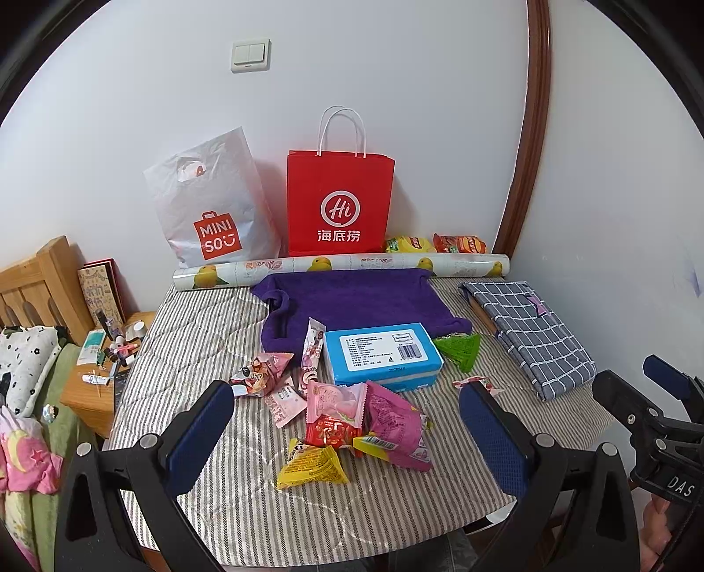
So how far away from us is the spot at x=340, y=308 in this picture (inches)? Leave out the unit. 20.6
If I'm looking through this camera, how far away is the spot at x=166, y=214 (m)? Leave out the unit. 0.448
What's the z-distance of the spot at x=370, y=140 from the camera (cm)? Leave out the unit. 56.8
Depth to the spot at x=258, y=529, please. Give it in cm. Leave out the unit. 20.5
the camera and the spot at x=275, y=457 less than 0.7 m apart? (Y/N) Y
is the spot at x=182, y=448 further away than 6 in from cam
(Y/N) N
